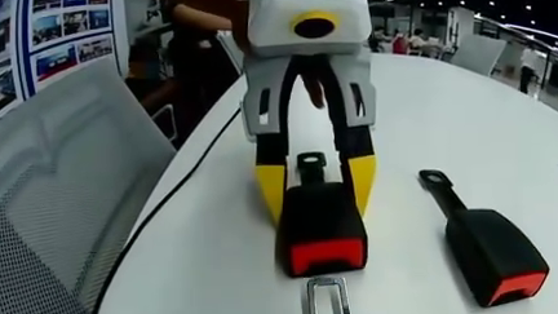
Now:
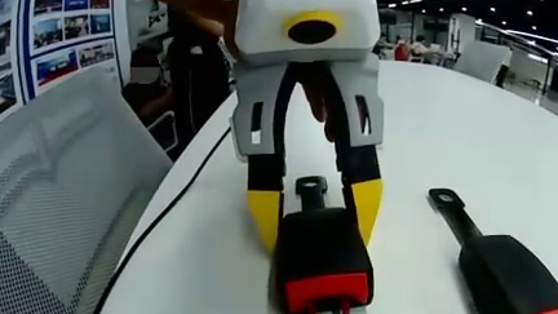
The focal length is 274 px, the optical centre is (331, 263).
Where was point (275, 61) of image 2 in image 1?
[281, 53]
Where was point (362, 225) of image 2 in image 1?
[358, 197]
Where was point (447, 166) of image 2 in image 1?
[438, 151]
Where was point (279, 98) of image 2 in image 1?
[284, 86]
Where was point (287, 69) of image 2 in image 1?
[291, 61]
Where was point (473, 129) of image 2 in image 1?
[466, 119]
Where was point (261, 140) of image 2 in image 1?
[268, 121]
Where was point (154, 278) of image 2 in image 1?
[163, 251]
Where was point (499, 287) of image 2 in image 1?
[481, 252]
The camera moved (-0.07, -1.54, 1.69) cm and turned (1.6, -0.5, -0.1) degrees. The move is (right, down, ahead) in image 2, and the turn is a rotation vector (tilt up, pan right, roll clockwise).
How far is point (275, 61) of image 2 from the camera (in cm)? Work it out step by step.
Match in image 1: (281, 53)
Lens distortion: too large to triangulate
Depth by eye ≈ 12.4 cm
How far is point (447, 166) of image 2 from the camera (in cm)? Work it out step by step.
Match in image 1: (438, 151)
Lens distortion: too large to triangulate
Depth by eye ≈ 28.7 cm
